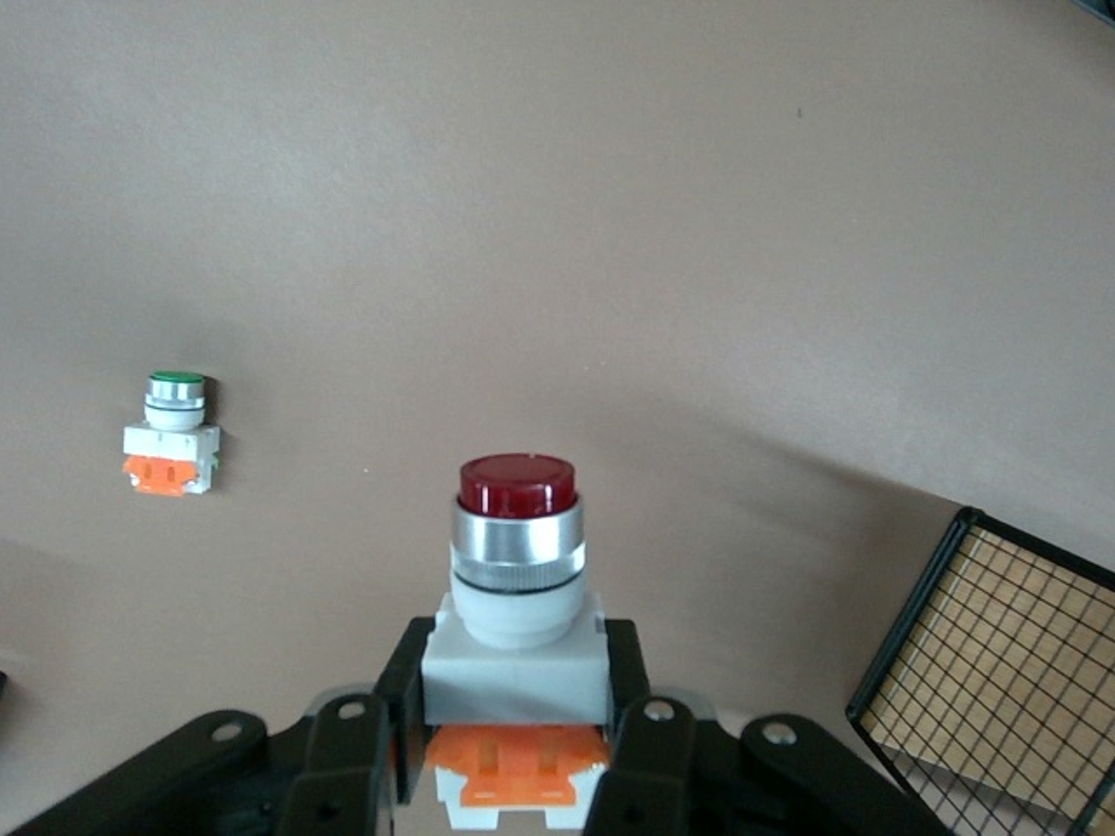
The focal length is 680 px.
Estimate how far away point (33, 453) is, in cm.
37.1
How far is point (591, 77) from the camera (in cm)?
35.6
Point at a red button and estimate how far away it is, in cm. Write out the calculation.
Position in the image: (513, 486)
Edges: (460, 485), (574, 485)
Size in the image = 574 - 460 = 114 px
Actual size ≈ 2.3 cm
Distance = focal length · actual size / size in the image = 680 · 2.3 / 114 = 13.7 cm
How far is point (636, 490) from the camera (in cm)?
40.0
